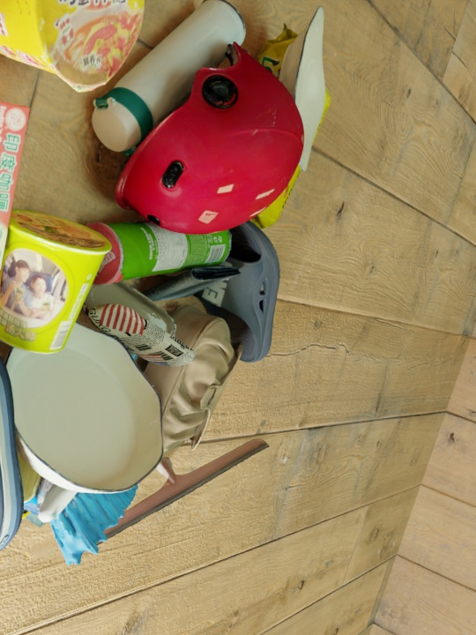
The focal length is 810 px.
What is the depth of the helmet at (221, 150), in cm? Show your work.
Edge pixels: (276, 76), (158, 226)
Actual size parallel to the image plane ≈ 21.7 cm
Apparent size = sqrt((276 - 158)^2 + (226 - 76)^2) = 191 px
Distance = focal length * actual size / apparent size = 810 * 21.7 / 191 = 92.0 cm
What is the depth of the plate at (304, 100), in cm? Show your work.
Edge pixels: (322, 7), (303, 171)
Actual size parallel to the image plane ≈ 20.7 cm
Apparent size = sqrt((322 - 303)^2 + (171 - 7)^2) = 165 px
Distance = focal length * actual size / apparent size = 810 * 20.7 / 165 = 101.6 cm
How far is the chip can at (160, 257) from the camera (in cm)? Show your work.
Edge pixels: (105, 255), (231, 243)
Actual size parallel to the image plane ≈ 15.5 cm
Apparent size = sqrt((231 - 105)^2 + (255 - 243)^2) = 127 px
Distance = focal length * actual size / apparent size = 810 * 15.5 / 127 = 98.9 cm
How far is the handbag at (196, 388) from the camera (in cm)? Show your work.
Edge pixels: (225, 320), (164, 454)
Actual size parallel to the image plane ≈ 20.4 cm
Apparent size = sqrt((225 - 164)^2 + (454 - 320)^2) = 147 px
Distance = focal length * actual size / apparent size = 810 * 20.4 / 147 = 112.4 cm
